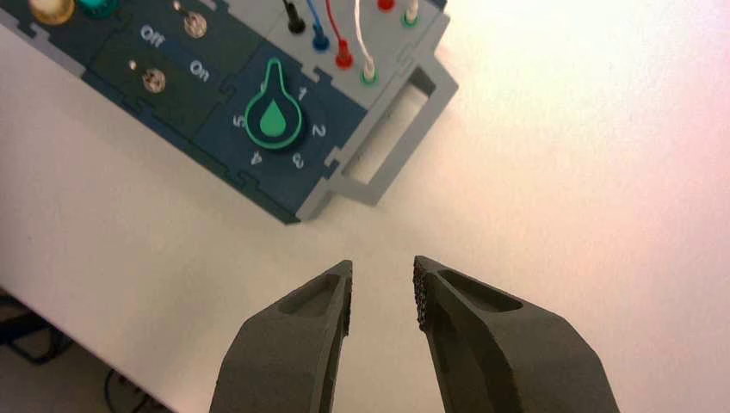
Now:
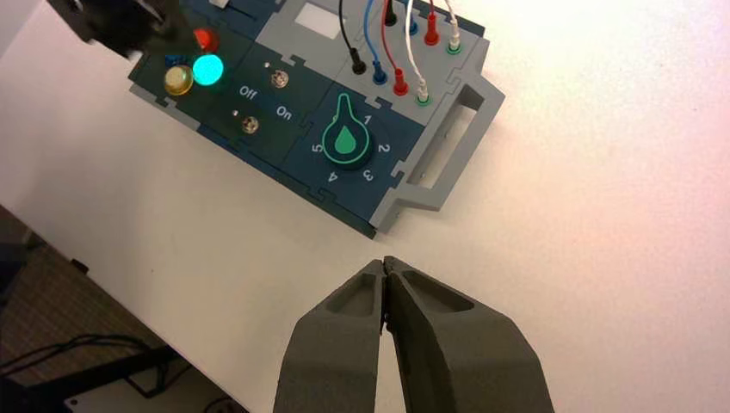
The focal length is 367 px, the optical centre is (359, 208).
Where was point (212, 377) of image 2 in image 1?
[110, 361]
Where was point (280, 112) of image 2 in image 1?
[194, 69]
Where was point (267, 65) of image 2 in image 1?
[177, 5]
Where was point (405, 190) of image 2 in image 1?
[339, 183]
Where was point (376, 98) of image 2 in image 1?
[314, 68]
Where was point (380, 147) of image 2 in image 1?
[314, 129]
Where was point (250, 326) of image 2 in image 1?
[156, 308]
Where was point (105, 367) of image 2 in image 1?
out of view
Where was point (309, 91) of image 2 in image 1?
[233, 48]
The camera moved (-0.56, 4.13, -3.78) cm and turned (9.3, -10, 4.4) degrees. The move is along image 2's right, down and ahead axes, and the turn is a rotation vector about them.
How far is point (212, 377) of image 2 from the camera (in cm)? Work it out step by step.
In image 1: (110, 361)
Lens distortion: small
With the camera's turn undone = (110, 361) rotated by (-9.3, 10, -4.4) degrees = (192, 434)
Shift in y = 434 − 377 = 57 px
Pixels from centre = 434 − 208 = 226 px
Depth = (focal length × move down − pixels from centre × move ahead) / shift = (367 × 4.13 − 226 × (-3.78)) / 57 = (1515.71 − (-854.28)) / 57 = 2369.99 / 57 = 41.6 cm
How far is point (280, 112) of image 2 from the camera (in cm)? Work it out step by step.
In image 1: (194, 69)
Lens distortion: small
With the camera's turn undone = (194, 69) rotated by (-9.3, 10, -4.4) degrees = (264, 149)
Shift in y = 149 − 112 = 37 px
Pixels from centre = 149 − 208 = -59 px
Depth = (focal length × move down − pixels from centre × move ahead) / shift = (367 × 4.13 − (-59) × (-3.78)) / 37 = (1515.71 − 223.02) / 37 = 1292.69 / 37 = 34.9 cm
